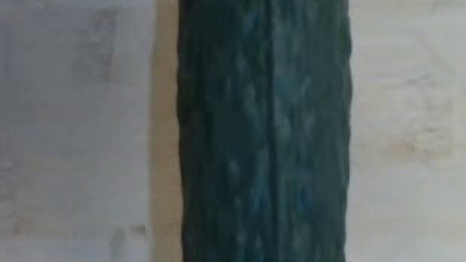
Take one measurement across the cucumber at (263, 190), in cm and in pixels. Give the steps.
Actual size ≈ 2.9 cm
Endpoints: (183, 191), (346, 189)
Size in the image = √((346 - 183)² + (191 - 189)²) = 163 px
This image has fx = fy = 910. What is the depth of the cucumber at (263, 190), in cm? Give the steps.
Depth = focal length × actual size / size in the image = 910 × 2.9 / 163 = 16.2 cm
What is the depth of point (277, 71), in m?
0.16
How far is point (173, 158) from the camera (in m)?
0.27
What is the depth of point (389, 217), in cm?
25.8
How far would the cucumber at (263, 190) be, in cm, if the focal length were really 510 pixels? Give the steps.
Depth = focal length × actual size / size in the image = 510 × 2.9 / 163 = 9.1 cm
